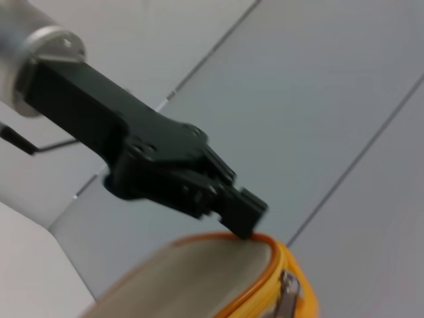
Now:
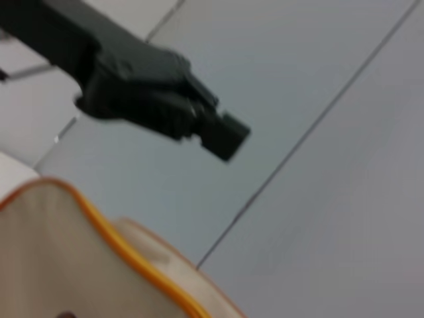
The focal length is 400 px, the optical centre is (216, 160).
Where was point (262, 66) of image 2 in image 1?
[278, 132]
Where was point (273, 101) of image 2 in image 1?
[289, 167]
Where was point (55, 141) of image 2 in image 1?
[74, 197]
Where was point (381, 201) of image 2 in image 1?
[401, 276]
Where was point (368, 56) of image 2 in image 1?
[383, 127]
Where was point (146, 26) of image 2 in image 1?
[167, 91]
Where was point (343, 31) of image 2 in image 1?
[358, 102]
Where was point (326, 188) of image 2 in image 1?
[344, 259]
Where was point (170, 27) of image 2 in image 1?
[190, 92]
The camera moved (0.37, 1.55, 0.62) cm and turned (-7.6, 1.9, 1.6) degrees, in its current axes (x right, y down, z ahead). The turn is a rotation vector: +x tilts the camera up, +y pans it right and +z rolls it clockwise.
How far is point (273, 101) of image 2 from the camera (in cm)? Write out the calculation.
In image 1: (289, 167)
Lens distortion: small
With the camera's turn undone = (289, 167) rotated by (7.6, -1.9, -1.6) degrees = (275, 112)
Shift in y = 112 − 101 = 11 px
Pixels from centre = 112 − 160 = -48 px
Depth = (focal length × move down − pixels from centre × move ahead) ÷ shift = (400 × 1.55 − (-48) × 0.62) ÷ 11 = (620 − (-29.76)) ÷ 11 = 649.76 ÷ 11 = 59.1 cm
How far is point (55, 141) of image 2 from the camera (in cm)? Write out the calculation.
In image 1: (74, 197)
Lens distortion: small
With the camera's turn undone = (74, 197) rotated by (7.6, -1.9, -1.6) degrees = (60, 148)
Shift in y = 148 − 141 = 7 px, too small to triangulate
Depth ≈ 76.0 cm
